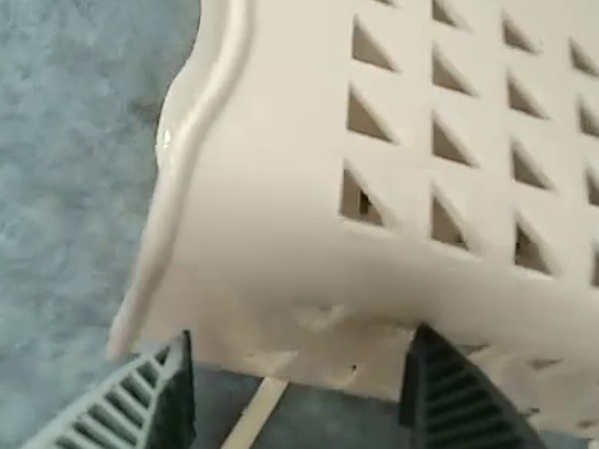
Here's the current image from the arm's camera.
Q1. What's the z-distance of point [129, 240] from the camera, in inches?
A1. 7.0

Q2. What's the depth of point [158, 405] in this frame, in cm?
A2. 10.7

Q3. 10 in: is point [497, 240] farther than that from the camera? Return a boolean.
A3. False

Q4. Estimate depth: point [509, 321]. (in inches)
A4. 5.4

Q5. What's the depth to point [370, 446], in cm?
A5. 17.2

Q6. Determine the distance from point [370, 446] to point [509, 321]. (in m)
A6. 0.056

